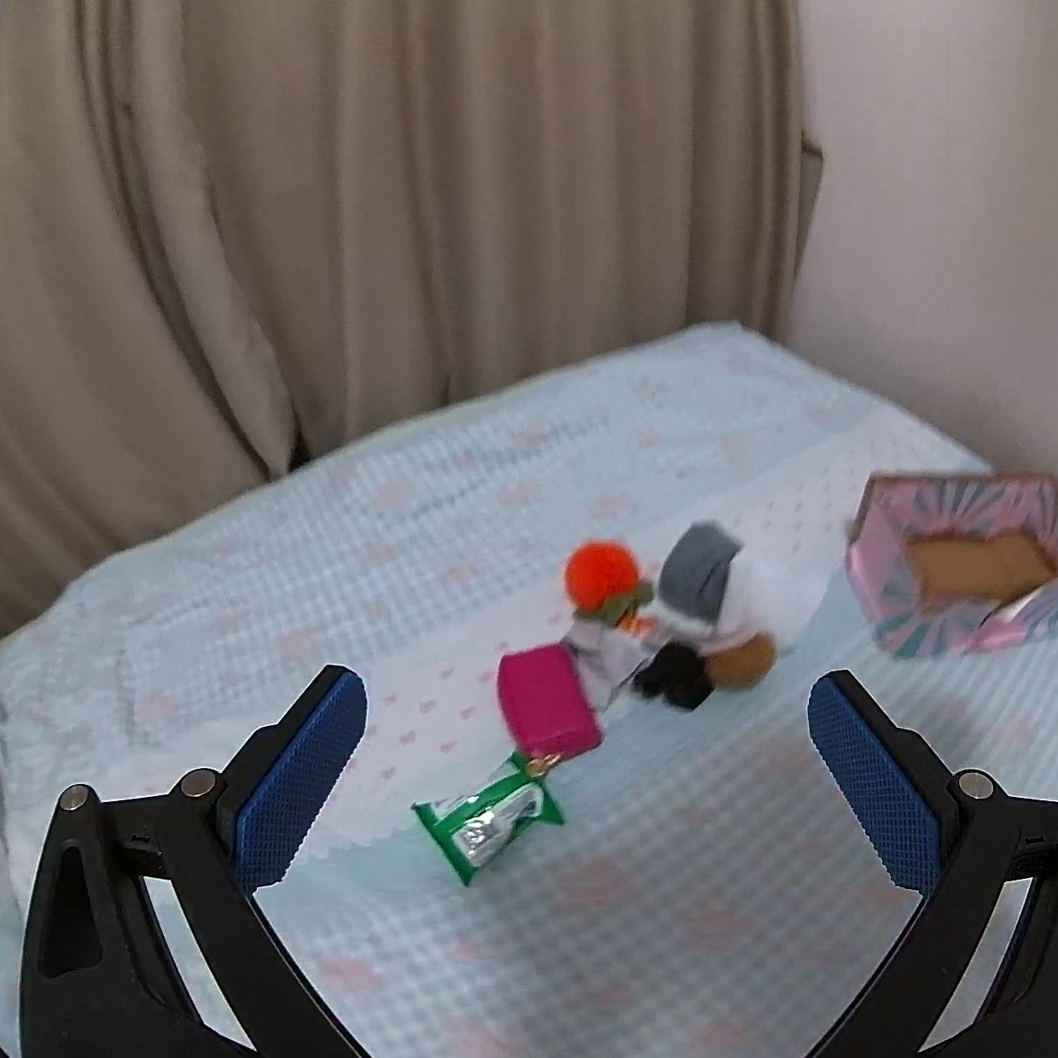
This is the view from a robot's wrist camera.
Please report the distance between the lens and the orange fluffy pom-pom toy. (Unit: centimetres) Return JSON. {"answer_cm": 51.5}
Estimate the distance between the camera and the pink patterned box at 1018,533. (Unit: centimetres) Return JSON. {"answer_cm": 52.7}
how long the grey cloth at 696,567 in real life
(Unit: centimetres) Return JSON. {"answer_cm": 9.6}
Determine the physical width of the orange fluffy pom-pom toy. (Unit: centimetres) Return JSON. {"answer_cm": 7.5}
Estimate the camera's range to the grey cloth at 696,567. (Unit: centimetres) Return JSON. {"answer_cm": 50.0}
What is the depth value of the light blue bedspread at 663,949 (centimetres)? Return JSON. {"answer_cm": 28.9}
